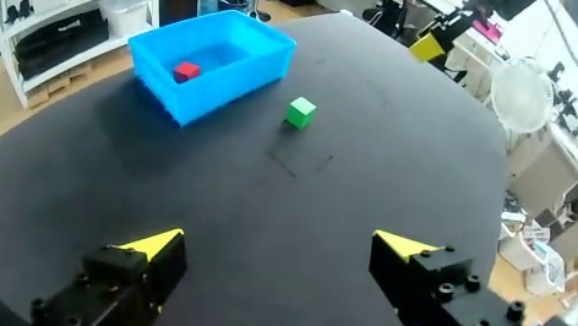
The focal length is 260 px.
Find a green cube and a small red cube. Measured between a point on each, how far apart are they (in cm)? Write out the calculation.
Green cube: pixel (303, 109), depth: about 36.1 cm
Small red cube: pixel (185, 70), depth: about 36.1 cm
Gap across the image: about 18.5 cm
Depth gap = 36.1 - 36.1 = 0.0 cm
Distance = sqrt(gap across the image^2 + depth gap^2) = sqrt(18.5^2 + 0.0^2) = 18.5 cm
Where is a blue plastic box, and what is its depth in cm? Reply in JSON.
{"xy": [218, 39], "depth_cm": 47.6}
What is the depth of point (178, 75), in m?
0.361
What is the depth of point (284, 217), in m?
0.274
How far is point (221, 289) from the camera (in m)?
0.206
